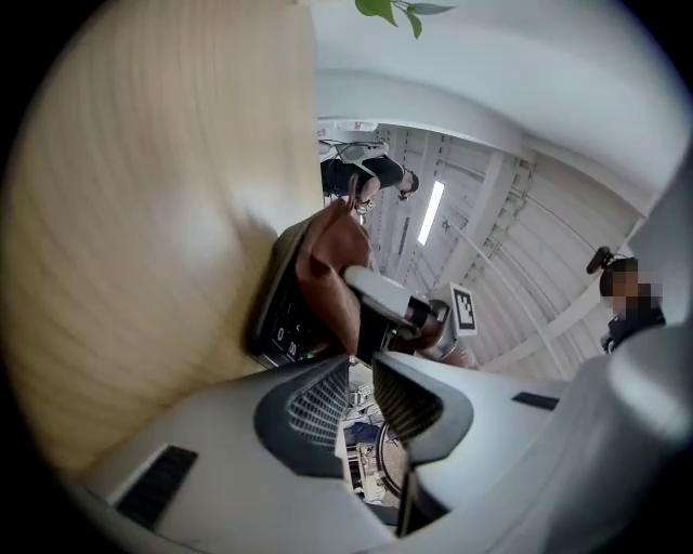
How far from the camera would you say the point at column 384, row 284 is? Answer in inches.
Roughly 6.5 inches

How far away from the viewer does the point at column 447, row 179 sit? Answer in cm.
Roughly 262.0 centimetres

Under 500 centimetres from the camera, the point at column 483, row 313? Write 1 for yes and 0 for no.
1

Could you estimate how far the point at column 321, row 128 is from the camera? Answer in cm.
Roughly 130.8 centimetres

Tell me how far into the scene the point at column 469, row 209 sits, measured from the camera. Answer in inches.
Roughly 89.4 inches

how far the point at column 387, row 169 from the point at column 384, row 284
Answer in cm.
Roughly 124.5 centimetres

